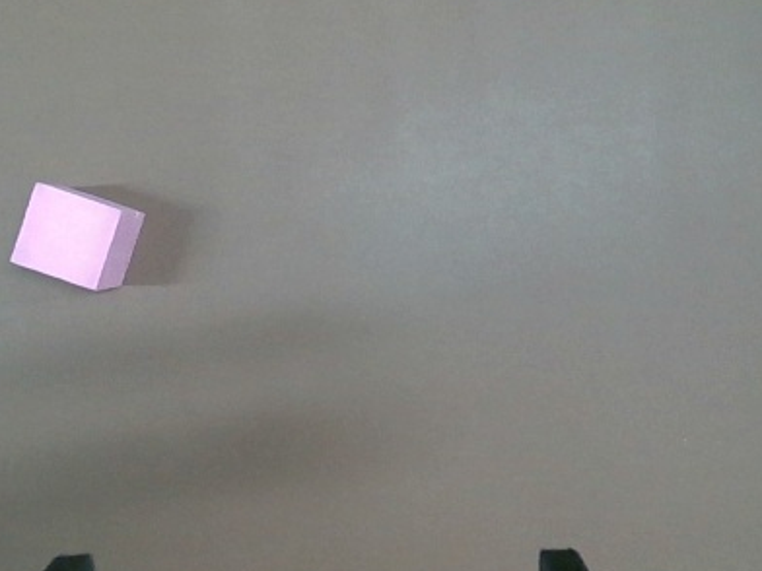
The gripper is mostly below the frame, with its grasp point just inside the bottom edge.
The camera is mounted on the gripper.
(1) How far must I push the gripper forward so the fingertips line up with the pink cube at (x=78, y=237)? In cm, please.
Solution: around 36.4cm
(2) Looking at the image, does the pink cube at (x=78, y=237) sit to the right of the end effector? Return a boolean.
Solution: false
